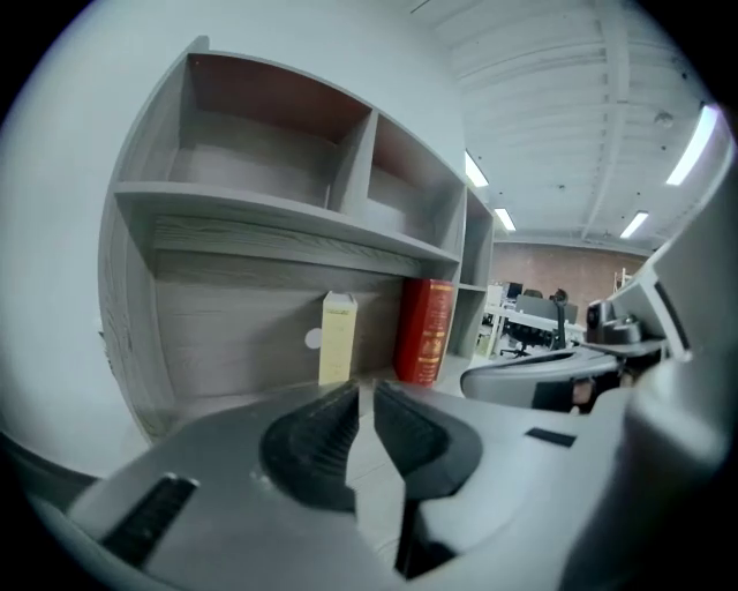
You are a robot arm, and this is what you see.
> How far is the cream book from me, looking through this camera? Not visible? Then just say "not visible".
Maybe 234 mm.
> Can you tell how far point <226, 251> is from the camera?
The camera is 228 mm from point <226, 251>.
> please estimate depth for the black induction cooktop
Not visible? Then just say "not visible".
not visible
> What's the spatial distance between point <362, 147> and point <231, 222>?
Close to 235 mm.
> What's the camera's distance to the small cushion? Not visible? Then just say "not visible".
not visible
